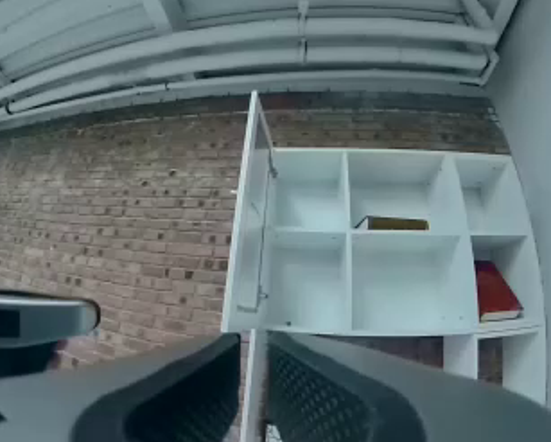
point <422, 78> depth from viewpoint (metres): 1.3
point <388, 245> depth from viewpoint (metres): 1.0
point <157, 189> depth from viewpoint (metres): 1.4
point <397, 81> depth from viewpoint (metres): 1.4
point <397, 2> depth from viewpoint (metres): 1.2
